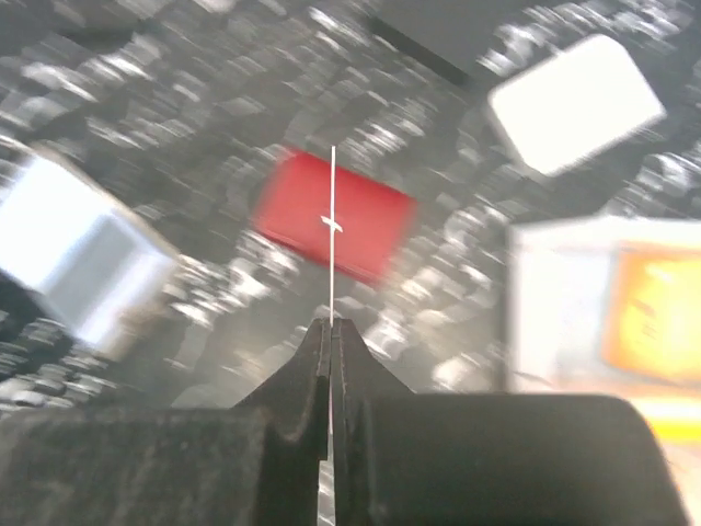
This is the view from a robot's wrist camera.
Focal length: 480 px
I'm about to grab the holder. How wide is it? -> about 14.4 cm
Say the depth of the card. -> about 35.3 cm
Looking at this photo, what's the depth of the holder? -> about 38.4 cm
